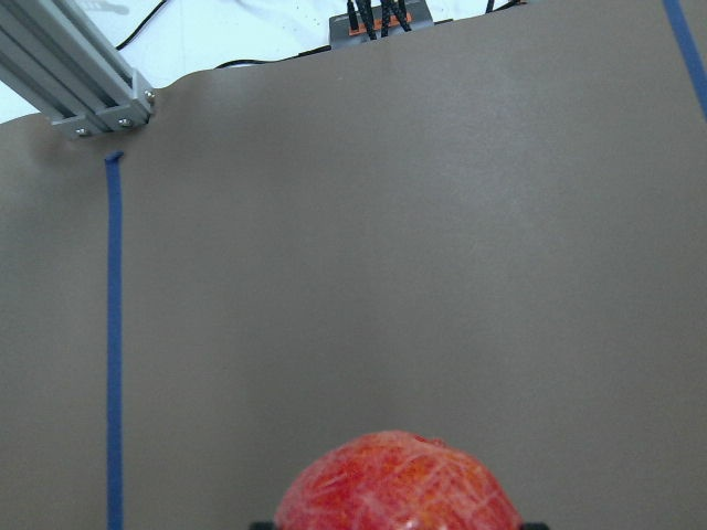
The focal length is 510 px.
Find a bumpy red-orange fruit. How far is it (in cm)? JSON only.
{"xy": [391, 479], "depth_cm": 12.7}
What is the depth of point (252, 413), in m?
0.312
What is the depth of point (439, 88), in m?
0.355
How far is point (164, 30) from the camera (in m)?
0.569
